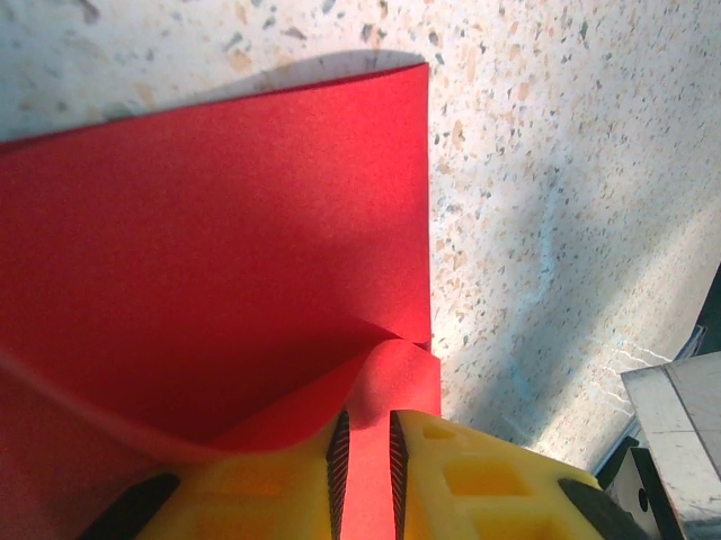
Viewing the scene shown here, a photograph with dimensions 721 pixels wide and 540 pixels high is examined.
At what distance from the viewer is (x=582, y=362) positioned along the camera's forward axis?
21.0 centimetres

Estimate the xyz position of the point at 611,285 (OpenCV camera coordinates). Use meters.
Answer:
(0.114, 0.007, 0.198)

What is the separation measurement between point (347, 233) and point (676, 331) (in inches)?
16.58

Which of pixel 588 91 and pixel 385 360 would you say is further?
pixel 588 91

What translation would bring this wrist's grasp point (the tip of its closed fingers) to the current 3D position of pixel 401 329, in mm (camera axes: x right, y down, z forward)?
(8, -21, 2)

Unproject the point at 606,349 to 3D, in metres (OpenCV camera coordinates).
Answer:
(0.131, 0.042, 0.231)

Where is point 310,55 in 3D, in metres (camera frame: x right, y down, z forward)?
(-0.007, -0.030, 0.061)

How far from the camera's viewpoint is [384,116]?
7.1cm

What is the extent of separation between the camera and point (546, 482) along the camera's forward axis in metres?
0.061

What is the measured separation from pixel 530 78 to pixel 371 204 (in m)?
0.053

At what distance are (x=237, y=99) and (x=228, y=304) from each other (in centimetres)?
2.8

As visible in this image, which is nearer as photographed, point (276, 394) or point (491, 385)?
point (276, 394)

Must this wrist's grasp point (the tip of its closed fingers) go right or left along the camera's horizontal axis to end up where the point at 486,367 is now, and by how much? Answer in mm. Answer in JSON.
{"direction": "right", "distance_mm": 37}

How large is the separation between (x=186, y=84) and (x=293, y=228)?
0.080 ft

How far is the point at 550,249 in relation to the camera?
0.452 feet

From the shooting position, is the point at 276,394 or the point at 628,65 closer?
the point at 276,394

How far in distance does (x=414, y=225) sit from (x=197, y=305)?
0.144ft

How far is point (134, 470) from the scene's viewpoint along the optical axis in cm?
6.2

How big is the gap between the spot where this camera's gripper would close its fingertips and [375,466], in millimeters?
18

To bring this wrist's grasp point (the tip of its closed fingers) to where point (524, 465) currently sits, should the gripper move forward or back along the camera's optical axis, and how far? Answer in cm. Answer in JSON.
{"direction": "back", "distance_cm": 2.7}

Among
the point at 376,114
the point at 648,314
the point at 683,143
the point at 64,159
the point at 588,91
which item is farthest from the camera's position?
the point at 648,314

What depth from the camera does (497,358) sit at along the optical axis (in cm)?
13.9

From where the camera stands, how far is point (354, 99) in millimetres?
66

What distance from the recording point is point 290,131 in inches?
2.39

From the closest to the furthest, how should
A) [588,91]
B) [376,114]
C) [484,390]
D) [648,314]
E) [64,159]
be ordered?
[64,159] → [376,114] → [588,91] → [484,390] → [648,314]

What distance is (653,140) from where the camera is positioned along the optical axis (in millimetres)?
171

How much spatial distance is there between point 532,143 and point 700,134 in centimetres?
16.7
